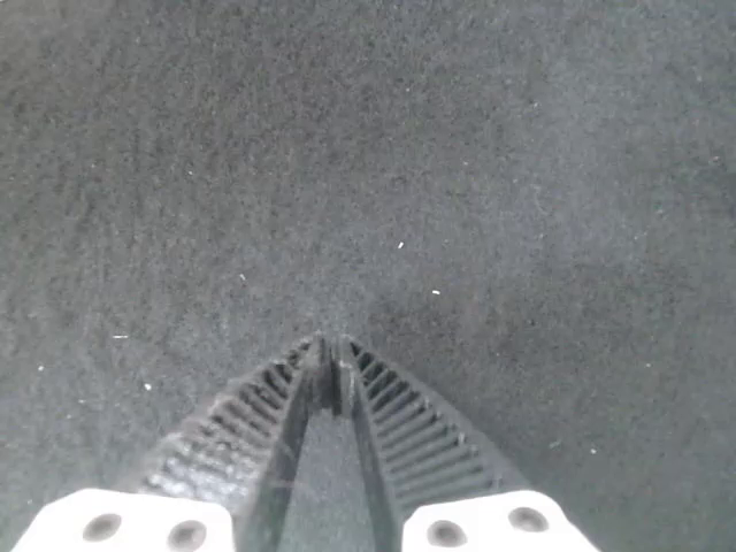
The spot at 89,27 has a depth from the camera of 158 millimetres.
Relative to the camera, the spot at 629,362 sits at a depth of 150 millimetres.
The camera is separated from the spot at 567,23 by 157 millimetres.
The estimated depth of the spot at 262,124 from the camera is 155 millimetres.
